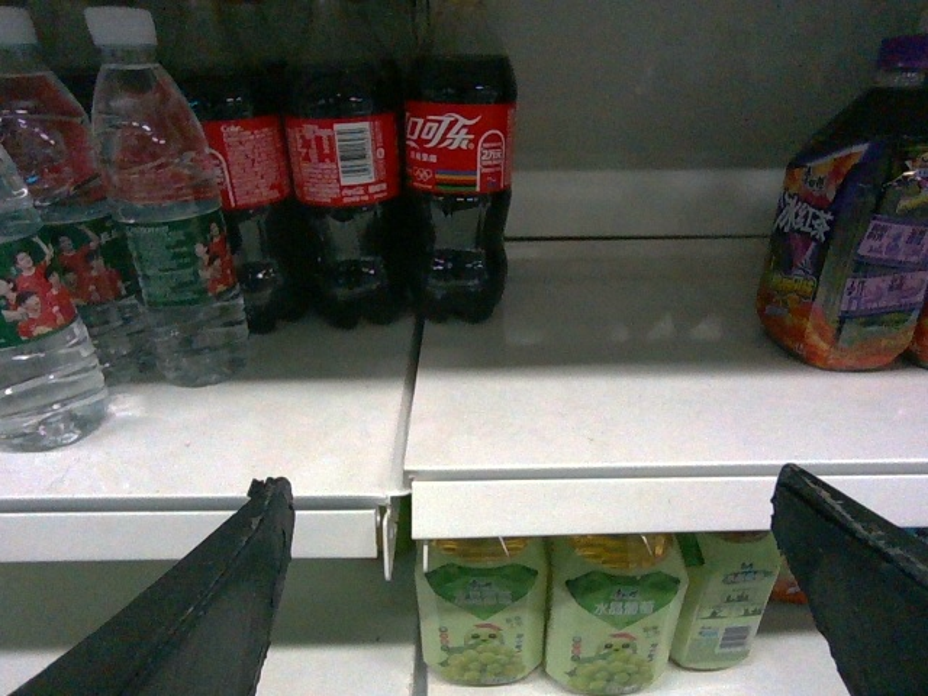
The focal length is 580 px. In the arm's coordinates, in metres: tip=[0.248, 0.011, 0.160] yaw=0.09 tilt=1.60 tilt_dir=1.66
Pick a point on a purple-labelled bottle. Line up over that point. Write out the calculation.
Purple-labelled bottle: at (856, 234)
Spot straight below the gripper: below the image
Gap right in the image ≈ 0.218 m
Gap up in the image ≈ 0.266 m
Image right, in the arm's axes = (cos(yaw), sin(yaw)) = (cos(0.09), sin(0.09)) = (0.996, 0.090)
Image up, in the arm's axes = (-sin(yaw), cos(yaw)) = (-0.090, 0.996)
Move = gap right × image right + gap up × image up = 0.218 × (0.996, 0.090) + 0.266 × (-0.090, 0.996) = (0.193, 0.285) m
New position = tip + move = (0.248, 0.011) + (0.193, 0.285) = (0.441, 0.296) m
Length of the move = √(0.193² + 0.285²) = 0.344 m
Lined up to begin with (within 0.02 m)? 0.344 ≥ 0.02, so no
